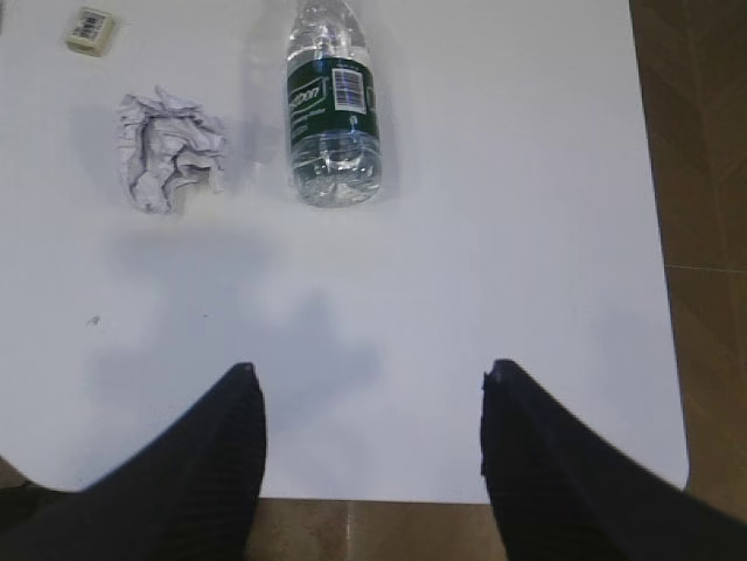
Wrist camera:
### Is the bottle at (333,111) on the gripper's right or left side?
left

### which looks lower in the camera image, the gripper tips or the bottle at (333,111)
the gripper tips

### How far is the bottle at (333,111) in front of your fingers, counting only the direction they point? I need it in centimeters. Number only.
27.0

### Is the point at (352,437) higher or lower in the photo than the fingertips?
lower

